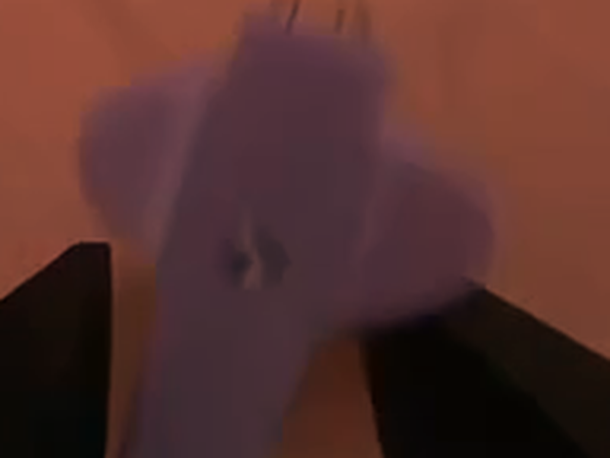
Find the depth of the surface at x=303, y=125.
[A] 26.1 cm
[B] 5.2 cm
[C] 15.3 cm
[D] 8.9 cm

D

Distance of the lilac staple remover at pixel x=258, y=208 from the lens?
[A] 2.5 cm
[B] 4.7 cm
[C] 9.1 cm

C

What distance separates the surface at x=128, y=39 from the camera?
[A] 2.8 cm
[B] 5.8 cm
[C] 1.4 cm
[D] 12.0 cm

D

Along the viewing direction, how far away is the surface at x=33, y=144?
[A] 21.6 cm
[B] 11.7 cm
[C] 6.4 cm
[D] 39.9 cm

B

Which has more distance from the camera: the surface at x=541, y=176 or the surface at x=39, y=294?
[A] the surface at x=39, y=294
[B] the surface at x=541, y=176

B

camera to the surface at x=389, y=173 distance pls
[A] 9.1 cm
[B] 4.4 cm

A

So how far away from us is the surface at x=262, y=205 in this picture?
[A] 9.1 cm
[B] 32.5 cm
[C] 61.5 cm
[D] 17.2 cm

A

